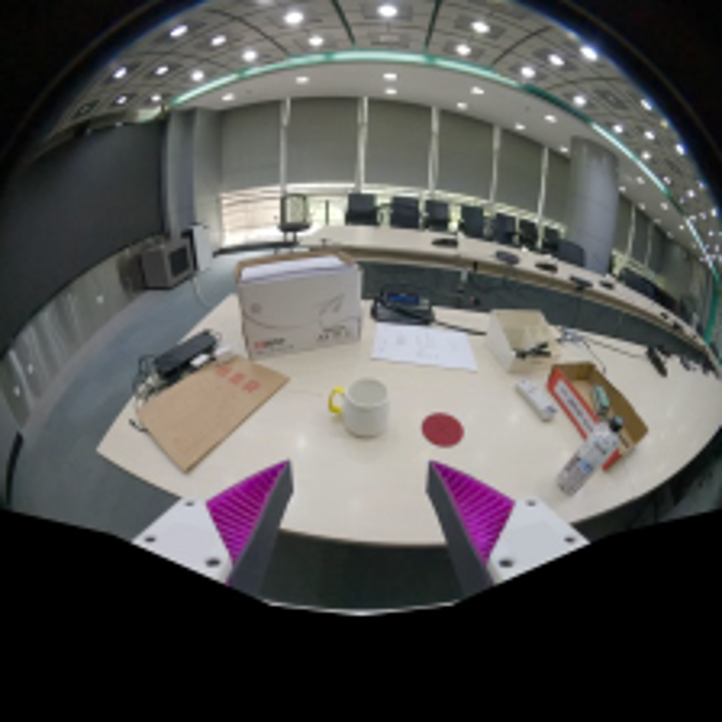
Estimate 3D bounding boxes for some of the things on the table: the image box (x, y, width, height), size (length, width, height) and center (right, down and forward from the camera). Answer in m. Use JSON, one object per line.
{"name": "white mug", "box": [329, 377, 61, 61], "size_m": [0.105, 0.097, 0.086], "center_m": [-0.002, 0.091, 0.540]}

